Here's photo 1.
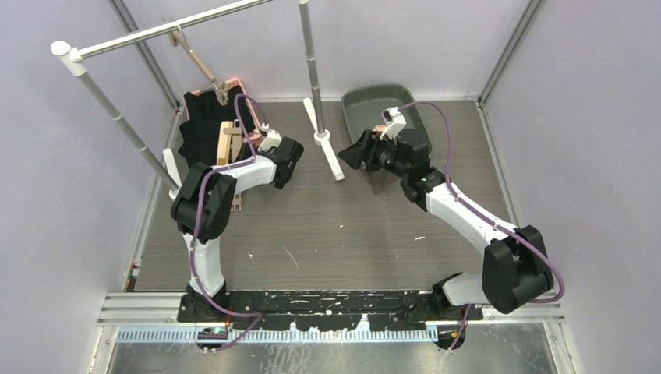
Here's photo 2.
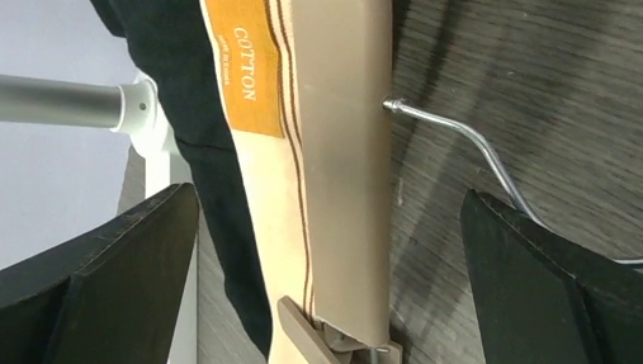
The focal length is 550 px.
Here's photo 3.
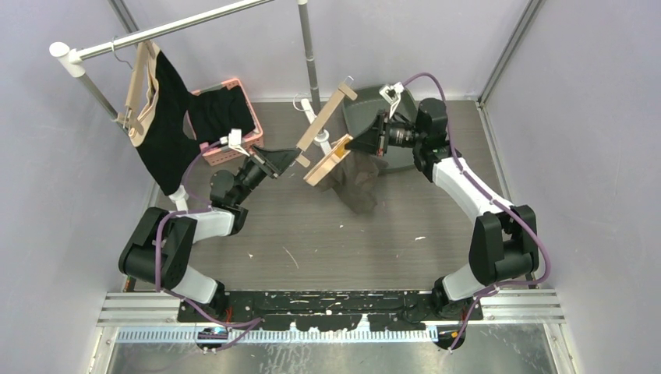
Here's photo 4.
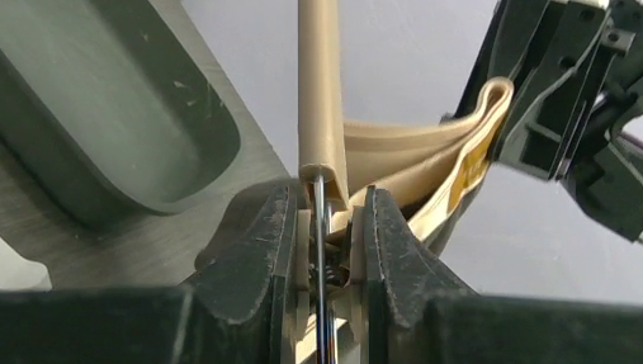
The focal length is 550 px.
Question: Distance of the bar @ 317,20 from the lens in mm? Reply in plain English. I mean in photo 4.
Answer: The bar @ 317,20 sits 166 mm from the camera.

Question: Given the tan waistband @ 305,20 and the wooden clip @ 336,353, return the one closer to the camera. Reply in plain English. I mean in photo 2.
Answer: In the comparison between the tan waistband @ 305,20 and the wooden clip @ 336,353, the closer to the camera is the tan waistband.

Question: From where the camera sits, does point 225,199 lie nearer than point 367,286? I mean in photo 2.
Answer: Nope.

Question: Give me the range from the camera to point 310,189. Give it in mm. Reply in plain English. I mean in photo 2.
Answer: Relative to the camera, point 310,189 sits at a depth of 173 mm.

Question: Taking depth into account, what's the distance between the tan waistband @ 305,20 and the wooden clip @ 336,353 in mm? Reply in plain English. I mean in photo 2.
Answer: The vector from the tan waistband @ 305,20 to the wooden clip @ 336,353 has a length of 132 mm.

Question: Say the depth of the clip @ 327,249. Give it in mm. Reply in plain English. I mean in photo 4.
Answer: The camera is separated from the clip @ 327,249 by 133 mm.

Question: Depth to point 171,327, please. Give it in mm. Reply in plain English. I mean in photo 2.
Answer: Point 171,327 lies at roughly 134 mm from the camera.

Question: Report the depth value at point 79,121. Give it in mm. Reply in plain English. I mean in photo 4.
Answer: Looking through the camera, point 79,121 is about 475 mm away.

